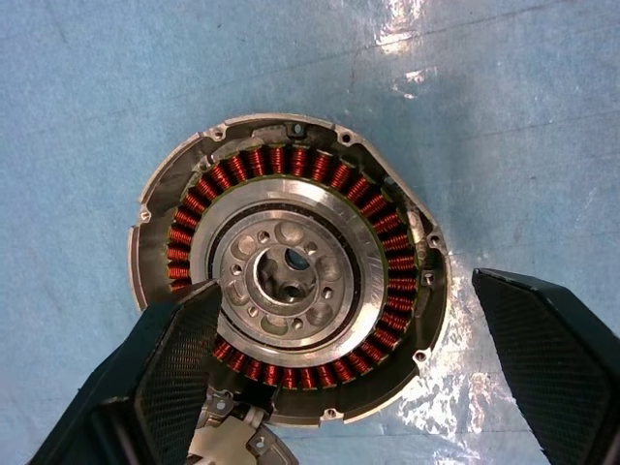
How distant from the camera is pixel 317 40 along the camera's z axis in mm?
122

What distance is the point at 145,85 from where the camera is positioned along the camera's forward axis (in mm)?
139

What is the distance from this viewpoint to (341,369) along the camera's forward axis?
12.5cm

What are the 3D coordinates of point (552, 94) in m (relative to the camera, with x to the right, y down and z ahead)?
(0.071, -0.041, 0.111)

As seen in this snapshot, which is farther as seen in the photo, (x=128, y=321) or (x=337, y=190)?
(x=128, y=321)

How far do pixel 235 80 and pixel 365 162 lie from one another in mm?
57

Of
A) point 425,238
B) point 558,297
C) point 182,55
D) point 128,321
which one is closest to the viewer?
point 558,297

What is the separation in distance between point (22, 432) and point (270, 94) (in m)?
0.240

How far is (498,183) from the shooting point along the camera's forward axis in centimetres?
12.2

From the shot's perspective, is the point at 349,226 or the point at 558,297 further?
the point at 349,226

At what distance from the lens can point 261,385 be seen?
13.0 cm

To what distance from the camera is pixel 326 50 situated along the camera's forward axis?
0.401ft

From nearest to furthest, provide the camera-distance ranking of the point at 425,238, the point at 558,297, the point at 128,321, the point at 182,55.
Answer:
the point at 558,297
the point at 425,238
the point at 182,55
the point at 128,321

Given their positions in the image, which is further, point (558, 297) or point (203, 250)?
point (203, 250)

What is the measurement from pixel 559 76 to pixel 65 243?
0.199 m

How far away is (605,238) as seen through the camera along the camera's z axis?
11.9 cm

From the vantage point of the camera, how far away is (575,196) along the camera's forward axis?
118 millimetres

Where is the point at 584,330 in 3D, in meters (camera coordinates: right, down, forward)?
(0.047, 0.017, 0.065)

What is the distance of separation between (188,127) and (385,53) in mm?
73

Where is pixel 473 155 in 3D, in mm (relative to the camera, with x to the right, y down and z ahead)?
(52, -25, 121)

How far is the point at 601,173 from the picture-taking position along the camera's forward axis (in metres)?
0.114

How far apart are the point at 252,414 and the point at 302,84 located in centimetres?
10.9

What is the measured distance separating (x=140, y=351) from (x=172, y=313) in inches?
0.42
